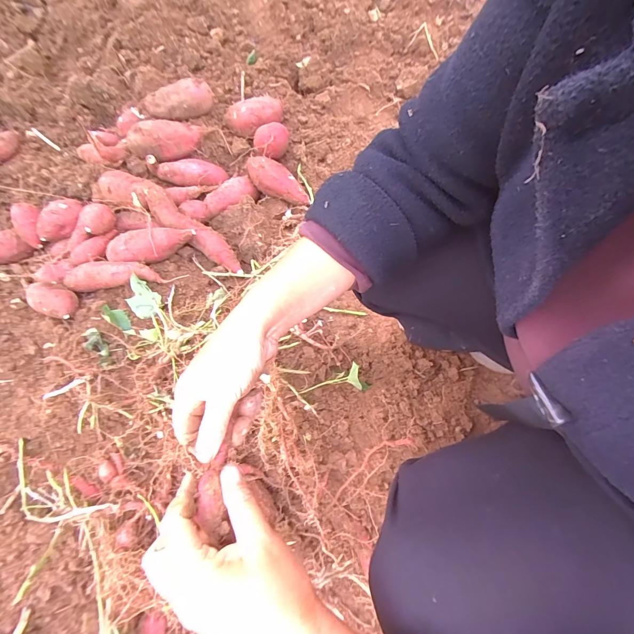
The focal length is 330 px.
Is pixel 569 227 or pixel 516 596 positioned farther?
pixel 516 596

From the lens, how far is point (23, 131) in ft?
2.738

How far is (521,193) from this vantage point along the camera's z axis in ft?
0.712

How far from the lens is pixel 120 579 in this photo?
1.595 feet

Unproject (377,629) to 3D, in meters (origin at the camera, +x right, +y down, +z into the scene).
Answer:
(0.092, 0.480, 0.513)

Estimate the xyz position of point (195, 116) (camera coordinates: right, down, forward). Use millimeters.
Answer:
(-294, -484, 807)

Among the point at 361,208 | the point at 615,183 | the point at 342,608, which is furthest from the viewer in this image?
the point at 342,608

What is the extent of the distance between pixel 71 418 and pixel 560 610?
0.677 meters

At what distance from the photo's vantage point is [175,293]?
688 millimetres

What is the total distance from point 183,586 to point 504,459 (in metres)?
0.265

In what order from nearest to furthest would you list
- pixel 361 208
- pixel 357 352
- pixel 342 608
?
pixel 361 208, pixel 342 608, pixel 357 352

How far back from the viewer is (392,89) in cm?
94.7

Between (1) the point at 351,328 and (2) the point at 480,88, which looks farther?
(1) the point at 351,328

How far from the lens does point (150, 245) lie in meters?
0.669

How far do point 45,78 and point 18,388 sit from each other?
0.867 metres

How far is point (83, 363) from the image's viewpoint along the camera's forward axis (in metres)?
0.589

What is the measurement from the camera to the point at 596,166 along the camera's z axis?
0.139 metres

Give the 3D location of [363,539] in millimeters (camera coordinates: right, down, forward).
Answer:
(79, 381, 573)

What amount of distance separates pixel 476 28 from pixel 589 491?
0.345 metres

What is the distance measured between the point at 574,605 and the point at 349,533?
42.3 centimetres

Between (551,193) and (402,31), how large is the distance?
117.6 cm

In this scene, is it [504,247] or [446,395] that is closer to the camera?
[504,247]

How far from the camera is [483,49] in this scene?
0.718 feet
